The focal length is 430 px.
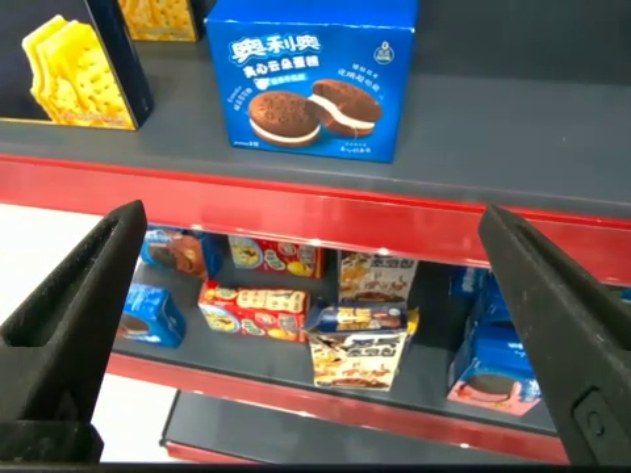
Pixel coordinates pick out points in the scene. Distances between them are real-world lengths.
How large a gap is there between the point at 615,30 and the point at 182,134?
34.9 centimetres

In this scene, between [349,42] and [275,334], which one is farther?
[275,334]

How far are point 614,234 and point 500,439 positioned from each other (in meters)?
0.421

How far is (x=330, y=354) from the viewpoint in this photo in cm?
50.4

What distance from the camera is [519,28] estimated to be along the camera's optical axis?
36.6 centimetres

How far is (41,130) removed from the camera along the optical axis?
10.82 inches

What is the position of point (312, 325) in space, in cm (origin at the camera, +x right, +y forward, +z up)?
(-0.5, 47.2, -9.7)

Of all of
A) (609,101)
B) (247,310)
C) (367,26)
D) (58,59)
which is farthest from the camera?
(247,310)

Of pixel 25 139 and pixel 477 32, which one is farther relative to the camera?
pixel 477 32

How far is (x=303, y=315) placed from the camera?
1.815 ft

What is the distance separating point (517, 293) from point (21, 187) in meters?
0.293

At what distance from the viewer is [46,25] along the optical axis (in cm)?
23.1

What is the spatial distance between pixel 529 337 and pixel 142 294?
536mm

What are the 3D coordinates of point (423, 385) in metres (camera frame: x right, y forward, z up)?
(0.143, 0.582, -0.199)

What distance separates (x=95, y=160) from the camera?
256 millimetres

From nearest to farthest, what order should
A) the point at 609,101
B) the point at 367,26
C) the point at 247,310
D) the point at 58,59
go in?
the point at 367,26
the point at 58,59
the point at 609,101
the point at 247,310

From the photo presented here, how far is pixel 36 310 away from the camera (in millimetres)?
81

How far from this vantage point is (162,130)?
0.903ft

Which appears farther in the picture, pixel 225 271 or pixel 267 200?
pixel 225 271

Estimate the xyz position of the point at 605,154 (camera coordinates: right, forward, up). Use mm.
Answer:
(172, 271, 49)

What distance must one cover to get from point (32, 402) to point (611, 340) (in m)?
0.105

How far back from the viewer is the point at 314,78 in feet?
0.710
